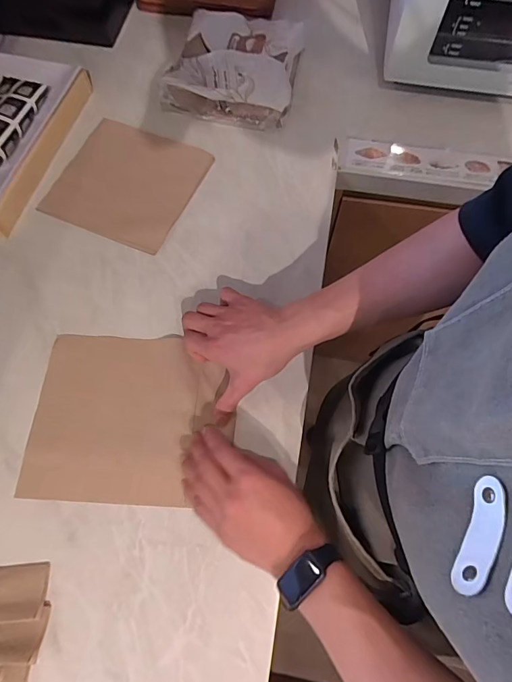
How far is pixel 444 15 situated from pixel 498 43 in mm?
99

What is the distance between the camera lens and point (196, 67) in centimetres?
65.9

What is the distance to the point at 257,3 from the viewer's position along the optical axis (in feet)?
2.311

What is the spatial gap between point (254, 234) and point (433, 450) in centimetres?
41.2

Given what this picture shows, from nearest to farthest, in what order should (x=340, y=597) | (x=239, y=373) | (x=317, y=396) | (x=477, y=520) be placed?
(x=477, y=520) → (x=340, y=597) → (x=239, y=373) → (x=317, y=396)

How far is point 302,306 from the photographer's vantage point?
429 mm

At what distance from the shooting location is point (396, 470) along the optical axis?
0.316m

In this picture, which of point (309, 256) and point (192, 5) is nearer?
point (309, 256)

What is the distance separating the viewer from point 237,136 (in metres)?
0.664

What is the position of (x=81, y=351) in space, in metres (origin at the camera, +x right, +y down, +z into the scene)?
(-0.228, 0.014, 0.529)

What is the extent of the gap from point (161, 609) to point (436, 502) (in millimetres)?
318

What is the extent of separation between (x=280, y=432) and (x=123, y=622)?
9.99 inches

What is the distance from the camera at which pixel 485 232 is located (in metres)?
0.353

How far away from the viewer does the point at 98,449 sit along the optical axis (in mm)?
481

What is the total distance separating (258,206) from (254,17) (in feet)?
1.232

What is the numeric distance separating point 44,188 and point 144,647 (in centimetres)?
61.9

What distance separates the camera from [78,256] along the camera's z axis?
0.578 metres

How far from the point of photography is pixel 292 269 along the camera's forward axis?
0.576 metres

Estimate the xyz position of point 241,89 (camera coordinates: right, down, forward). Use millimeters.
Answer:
(-23, -399, 642)

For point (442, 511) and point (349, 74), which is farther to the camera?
point (349, 74)

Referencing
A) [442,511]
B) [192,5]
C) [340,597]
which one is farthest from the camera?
[192,5]

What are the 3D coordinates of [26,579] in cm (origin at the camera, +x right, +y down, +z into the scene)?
(-24.0, 24.9, 42.5)
